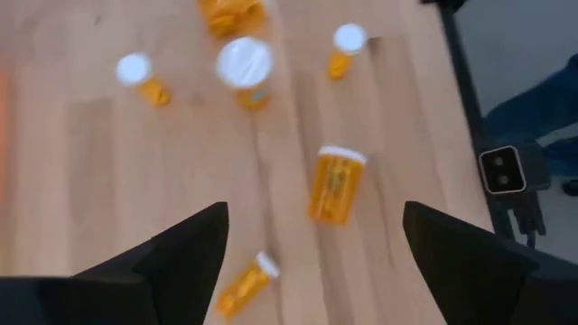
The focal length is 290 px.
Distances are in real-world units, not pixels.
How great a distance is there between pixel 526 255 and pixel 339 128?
0.251 m

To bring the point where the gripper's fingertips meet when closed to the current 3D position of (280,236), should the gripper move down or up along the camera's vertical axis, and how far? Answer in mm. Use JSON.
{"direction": "down", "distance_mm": 51}

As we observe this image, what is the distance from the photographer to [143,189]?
0.950 ft

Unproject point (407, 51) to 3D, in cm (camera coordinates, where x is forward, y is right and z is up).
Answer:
(32.8, 13.2, 12.8)

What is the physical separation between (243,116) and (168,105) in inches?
3.13

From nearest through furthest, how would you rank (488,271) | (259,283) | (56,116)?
(488,271), (259,283), (56,116)

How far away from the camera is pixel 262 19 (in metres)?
0.327

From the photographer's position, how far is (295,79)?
317 millimetres

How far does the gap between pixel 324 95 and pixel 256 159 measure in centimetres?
10.1

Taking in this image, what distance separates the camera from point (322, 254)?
28.5 centimetres

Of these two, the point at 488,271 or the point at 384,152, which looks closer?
the point at 488,271

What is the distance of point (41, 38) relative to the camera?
1.027ft

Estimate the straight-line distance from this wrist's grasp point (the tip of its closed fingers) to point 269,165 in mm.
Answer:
193

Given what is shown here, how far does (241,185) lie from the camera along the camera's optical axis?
0.294 meters

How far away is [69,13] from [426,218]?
41.0 centimetres

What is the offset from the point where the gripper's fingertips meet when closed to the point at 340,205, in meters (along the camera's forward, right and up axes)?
(0.150, 0.034, -0.017)

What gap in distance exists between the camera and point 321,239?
11.33 inches

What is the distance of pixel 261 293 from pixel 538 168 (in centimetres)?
27.5

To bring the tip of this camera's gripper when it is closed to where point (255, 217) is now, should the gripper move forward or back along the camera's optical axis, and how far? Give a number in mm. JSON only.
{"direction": "forward", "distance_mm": 180}

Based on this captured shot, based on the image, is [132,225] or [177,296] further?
[132,225]

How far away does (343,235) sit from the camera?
0.289 m

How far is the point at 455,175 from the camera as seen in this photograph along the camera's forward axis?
1.000ft

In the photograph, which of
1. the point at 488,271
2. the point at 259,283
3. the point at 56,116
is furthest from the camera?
the point at 56,116

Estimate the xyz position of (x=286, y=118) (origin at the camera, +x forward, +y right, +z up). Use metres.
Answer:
(0.309, -0.005, 0.049)

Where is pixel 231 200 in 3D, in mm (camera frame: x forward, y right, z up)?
(291, -59, -35)

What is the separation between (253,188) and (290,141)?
0.202ft

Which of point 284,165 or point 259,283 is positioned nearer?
point 259,283
